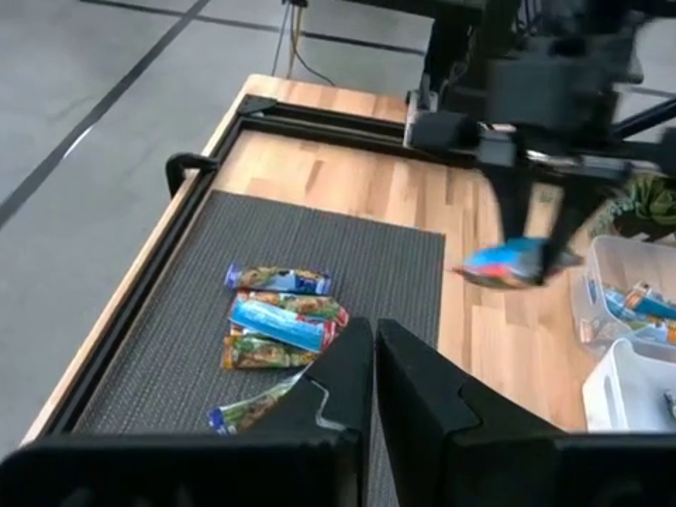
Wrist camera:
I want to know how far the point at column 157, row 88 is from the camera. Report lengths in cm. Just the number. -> 236
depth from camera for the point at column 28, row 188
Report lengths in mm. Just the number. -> 1832
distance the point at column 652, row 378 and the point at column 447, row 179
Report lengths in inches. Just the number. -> 16
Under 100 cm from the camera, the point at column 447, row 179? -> yes
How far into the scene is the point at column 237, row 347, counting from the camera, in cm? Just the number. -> 51
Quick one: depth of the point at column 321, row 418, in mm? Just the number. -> 60
